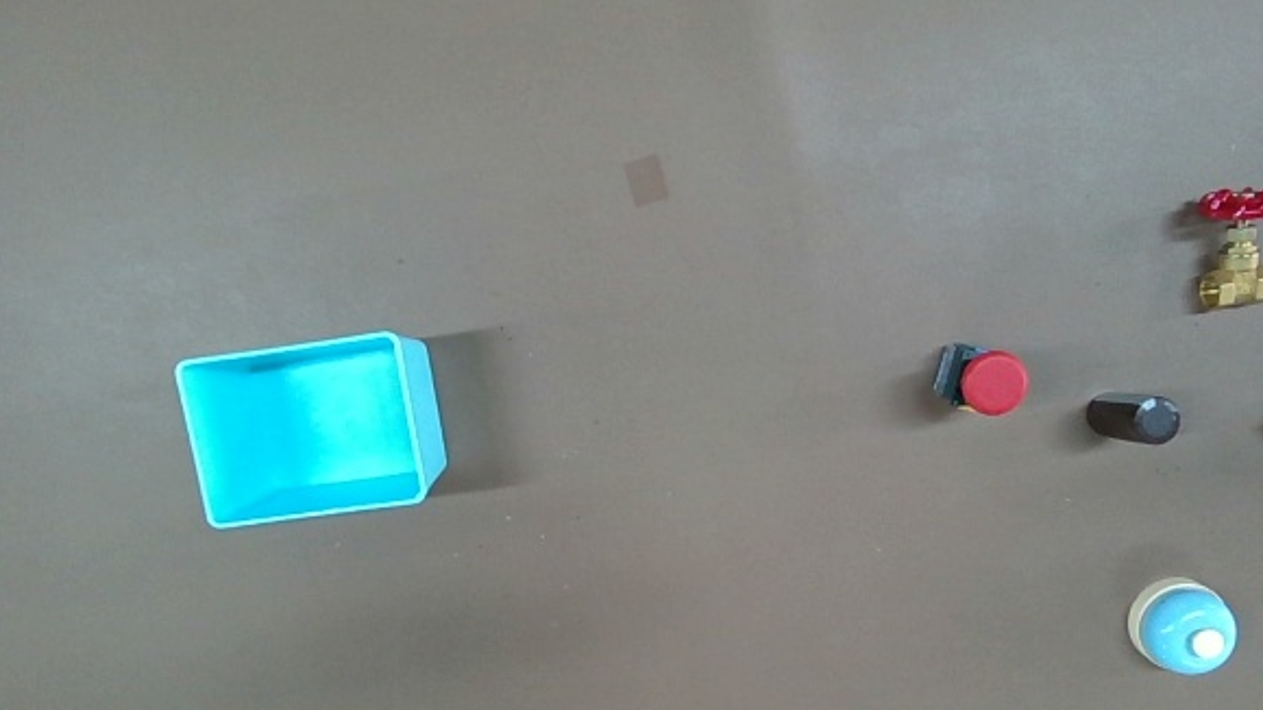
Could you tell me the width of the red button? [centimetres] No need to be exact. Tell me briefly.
roughly 4 centimeters
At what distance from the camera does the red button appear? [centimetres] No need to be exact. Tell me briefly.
Depth: 50 centimeters.
